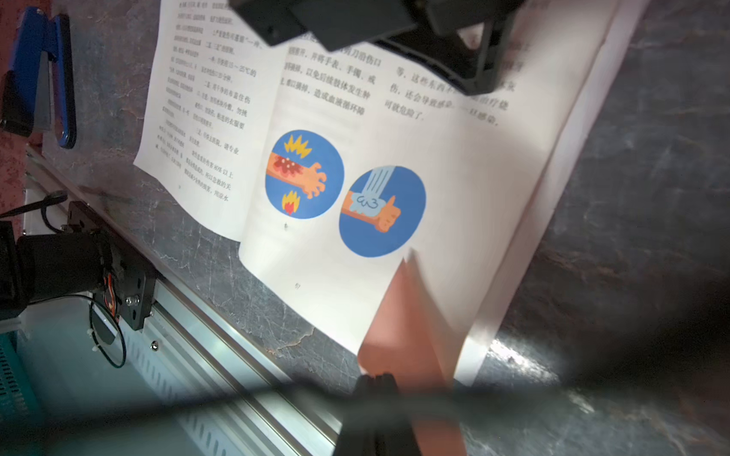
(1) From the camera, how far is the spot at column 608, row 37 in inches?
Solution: 4.7
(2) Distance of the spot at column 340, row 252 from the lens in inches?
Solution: 7.2
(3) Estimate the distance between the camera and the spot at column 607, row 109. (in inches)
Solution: 4.8
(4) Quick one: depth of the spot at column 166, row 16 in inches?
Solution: 11.0
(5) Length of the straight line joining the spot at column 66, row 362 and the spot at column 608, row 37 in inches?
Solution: 26.6
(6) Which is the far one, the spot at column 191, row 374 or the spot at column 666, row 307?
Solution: spot at column 191, row 374
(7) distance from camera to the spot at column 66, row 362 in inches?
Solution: 17.0
